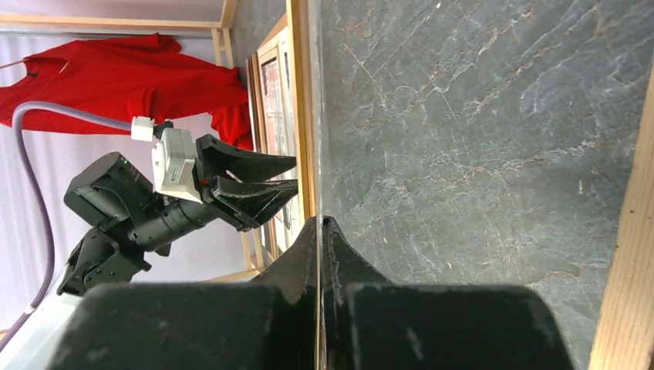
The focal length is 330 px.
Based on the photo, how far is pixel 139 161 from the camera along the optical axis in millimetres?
814

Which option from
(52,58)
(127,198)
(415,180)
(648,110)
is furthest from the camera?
(52,58)

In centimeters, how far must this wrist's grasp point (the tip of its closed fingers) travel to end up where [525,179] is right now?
9.5

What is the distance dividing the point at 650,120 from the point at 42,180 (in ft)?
3.211

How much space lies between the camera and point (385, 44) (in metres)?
0.233

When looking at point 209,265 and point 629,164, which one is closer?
point 629,164

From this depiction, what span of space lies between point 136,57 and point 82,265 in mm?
594

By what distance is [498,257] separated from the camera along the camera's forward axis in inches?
6.71

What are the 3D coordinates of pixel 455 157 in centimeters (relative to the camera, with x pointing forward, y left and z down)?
(18.8, -7.4, -1.6)

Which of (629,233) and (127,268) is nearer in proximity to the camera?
(629,233)

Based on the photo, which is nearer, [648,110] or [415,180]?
[648,110]

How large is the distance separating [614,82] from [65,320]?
0.516m

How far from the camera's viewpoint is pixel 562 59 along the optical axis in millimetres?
129

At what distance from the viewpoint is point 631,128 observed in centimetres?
11.2

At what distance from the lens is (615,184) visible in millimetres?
119

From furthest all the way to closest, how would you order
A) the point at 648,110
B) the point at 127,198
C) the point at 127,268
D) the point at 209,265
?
the point at 209,265 > the point at 127,268 > the point at 127,198 > the point at 648,110

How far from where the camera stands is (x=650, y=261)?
0.113 m

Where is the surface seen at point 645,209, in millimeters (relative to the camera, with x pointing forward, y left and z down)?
(112, -108, 8)

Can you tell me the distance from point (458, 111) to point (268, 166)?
27.3 cm

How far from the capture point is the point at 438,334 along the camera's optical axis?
0.031m

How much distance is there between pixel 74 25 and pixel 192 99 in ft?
1.251

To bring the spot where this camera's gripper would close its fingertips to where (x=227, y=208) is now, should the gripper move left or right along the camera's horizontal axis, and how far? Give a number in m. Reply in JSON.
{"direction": "left", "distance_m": 0.107}

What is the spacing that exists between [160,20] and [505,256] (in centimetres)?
88.1

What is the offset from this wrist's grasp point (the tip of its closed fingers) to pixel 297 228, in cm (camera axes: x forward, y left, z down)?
(34.4, 4.0, 4.6)

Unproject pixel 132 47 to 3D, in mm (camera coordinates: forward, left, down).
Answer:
(798, 466, -336)

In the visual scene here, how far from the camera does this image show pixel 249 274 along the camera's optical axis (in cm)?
80.9

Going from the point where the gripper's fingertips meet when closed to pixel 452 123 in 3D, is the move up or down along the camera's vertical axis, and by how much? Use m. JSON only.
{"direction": "up", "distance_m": 0.052}
